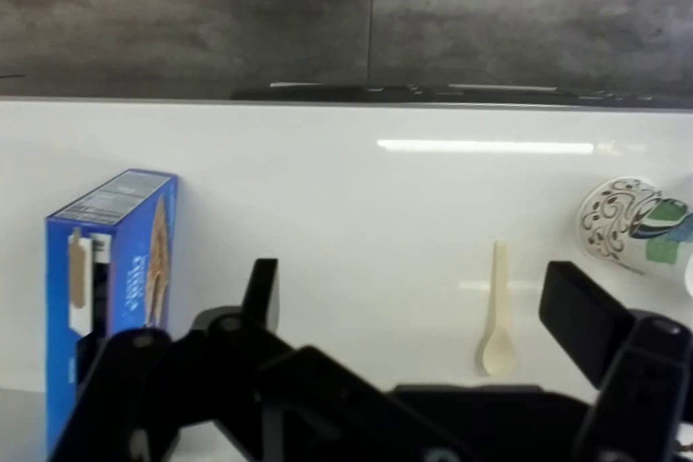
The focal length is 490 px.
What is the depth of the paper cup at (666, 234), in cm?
38.6
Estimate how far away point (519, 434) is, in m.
0.084
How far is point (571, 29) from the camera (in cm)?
121.4
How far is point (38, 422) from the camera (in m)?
0.434
